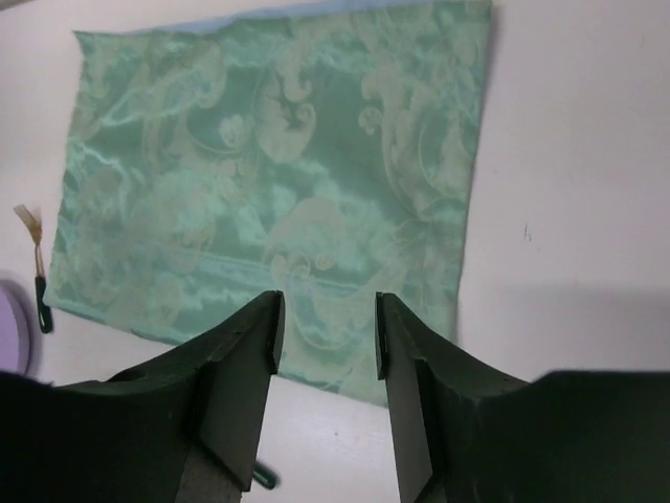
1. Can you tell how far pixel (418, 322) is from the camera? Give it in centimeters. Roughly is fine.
Roughly 11 cm.
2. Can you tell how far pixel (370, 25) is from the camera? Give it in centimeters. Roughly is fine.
Roughly 39 cm.
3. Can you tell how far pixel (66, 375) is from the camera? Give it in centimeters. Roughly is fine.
Roughly 56 cm.
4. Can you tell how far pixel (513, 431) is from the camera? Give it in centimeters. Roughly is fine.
Roughly 4 cm.
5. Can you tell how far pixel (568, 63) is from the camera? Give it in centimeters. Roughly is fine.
Roughly 32 cm.
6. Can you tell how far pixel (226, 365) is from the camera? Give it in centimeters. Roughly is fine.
Roughly 9 cm.
